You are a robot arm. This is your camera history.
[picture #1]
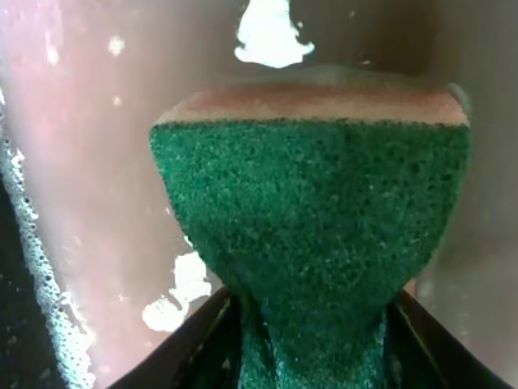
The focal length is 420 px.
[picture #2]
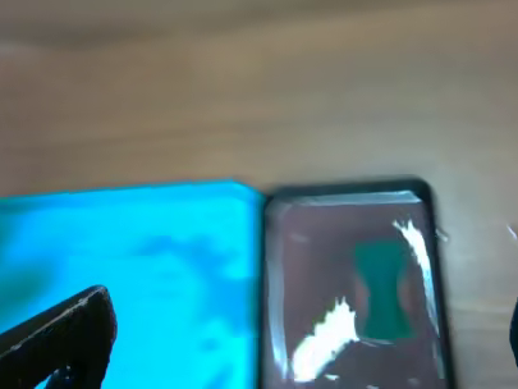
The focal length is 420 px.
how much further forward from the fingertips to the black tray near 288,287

28.1 centimetres

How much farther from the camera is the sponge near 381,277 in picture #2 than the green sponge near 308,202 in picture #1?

36.3 centimetres

